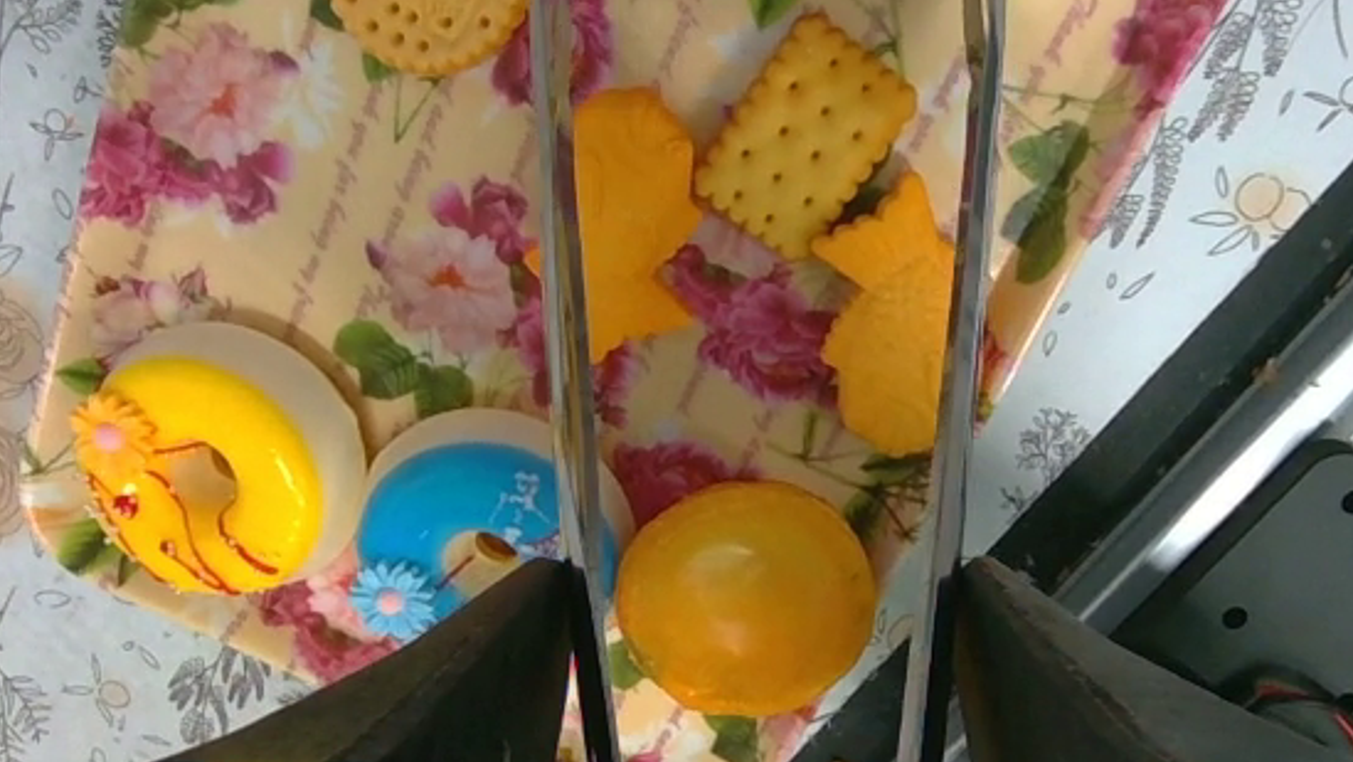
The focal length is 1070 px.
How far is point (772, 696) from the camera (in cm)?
26.3
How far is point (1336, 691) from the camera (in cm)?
27.5
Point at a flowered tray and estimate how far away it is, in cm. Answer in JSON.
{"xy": [301, 181], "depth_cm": 25.5}
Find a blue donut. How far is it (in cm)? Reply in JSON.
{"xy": [462, 487], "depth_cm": 24.5}
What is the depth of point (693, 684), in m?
0.26
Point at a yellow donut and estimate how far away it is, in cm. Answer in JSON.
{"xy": [215, 427], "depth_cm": 24.7}
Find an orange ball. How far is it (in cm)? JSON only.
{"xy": [745, 598], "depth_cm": 24.9}
